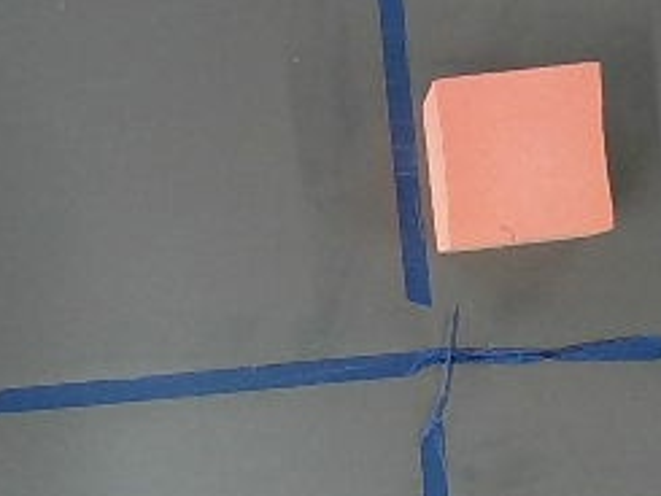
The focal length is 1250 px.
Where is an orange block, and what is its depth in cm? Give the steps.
Position in the image: (513, 136)
Opposite edges: (509, 70), (526, 241)
Apparent span = sqrt((526 - 509)^2 + (241 - 70)^2) = 172 px
Actual span ≈ 6.2 cm
Depth = focal length * actual span / apparent span = 1250 * 6.2 / 172 = 45.1 cm
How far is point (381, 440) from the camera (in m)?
0.517
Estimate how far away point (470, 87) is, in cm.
45.0
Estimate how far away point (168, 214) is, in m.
0.508
